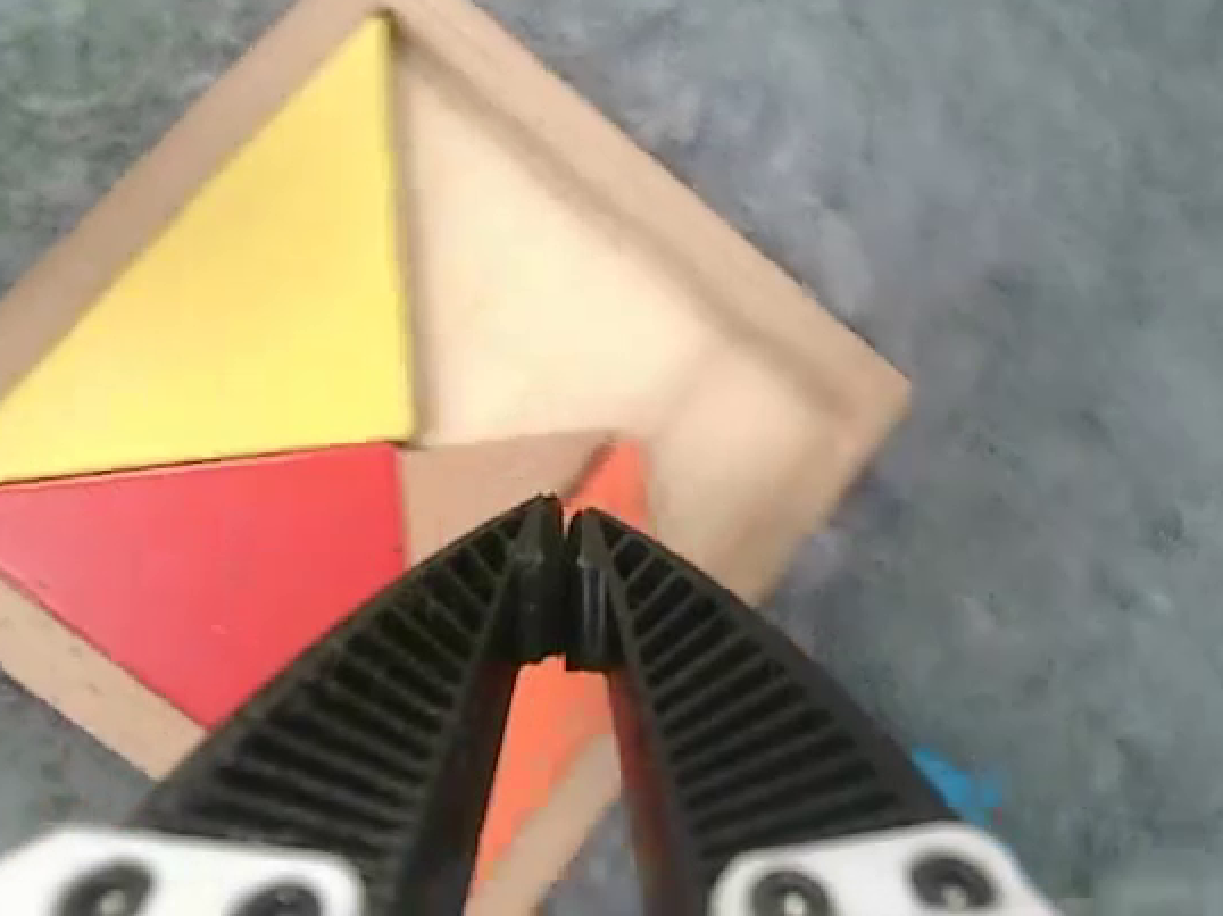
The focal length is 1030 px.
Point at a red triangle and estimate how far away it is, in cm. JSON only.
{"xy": [192, 562], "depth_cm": 15.7}
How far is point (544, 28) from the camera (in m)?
0.184
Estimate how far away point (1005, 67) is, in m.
0.201
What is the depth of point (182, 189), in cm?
16.4
